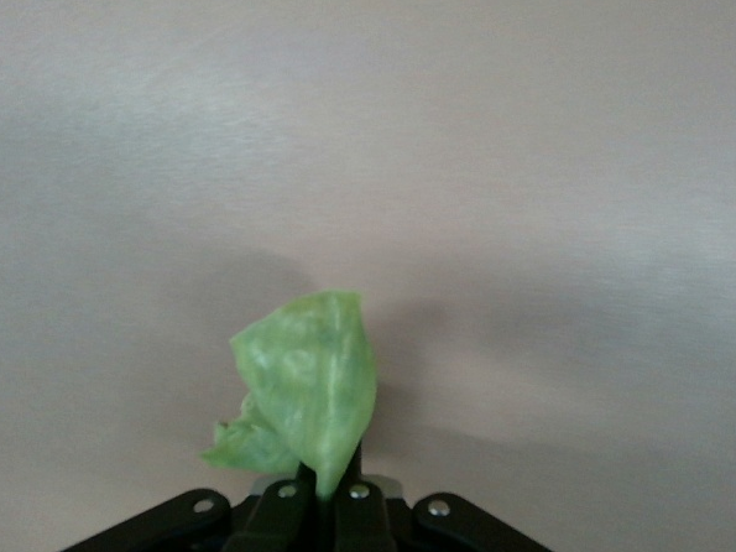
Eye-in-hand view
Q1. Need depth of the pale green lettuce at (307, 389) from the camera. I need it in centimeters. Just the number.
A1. 12.6

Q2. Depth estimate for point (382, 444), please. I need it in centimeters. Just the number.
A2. 16.9

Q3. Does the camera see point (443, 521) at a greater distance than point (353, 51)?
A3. No.

